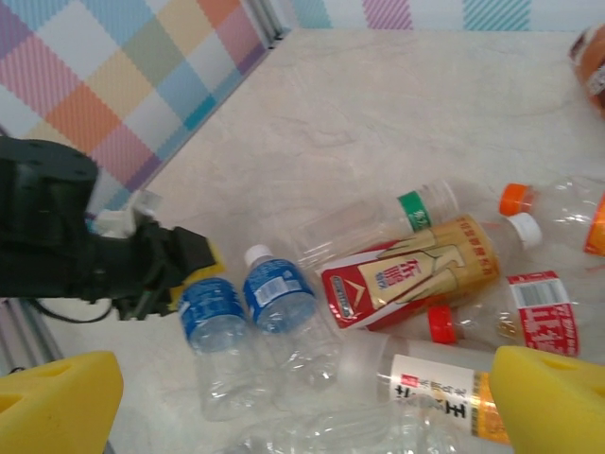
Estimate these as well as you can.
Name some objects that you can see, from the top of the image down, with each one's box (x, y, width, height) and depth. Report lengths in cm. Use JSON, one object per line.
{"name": "clear plastic bottle", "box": [500, 176, 105, 80], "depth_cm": 28.8}
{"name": "bottle with green label", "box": [293, 180, 188, 90], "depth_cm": 42.0}
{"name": "bottle with white label", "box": [244, 245, 96, 162], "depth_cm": 34.4}
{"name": "bottle with red cap", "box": [385, 267, 220, 97], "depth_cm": 24.2}
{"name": "clear plastic bottle", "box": [178, 277, 95, 144], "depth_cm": 35.2}
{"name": "bottle with white label", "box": [338, 330, 171, 114], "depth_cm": 27.7}
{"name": "clear plastic bottle", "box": [215, 395, 253, 59], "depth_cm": 24.3}

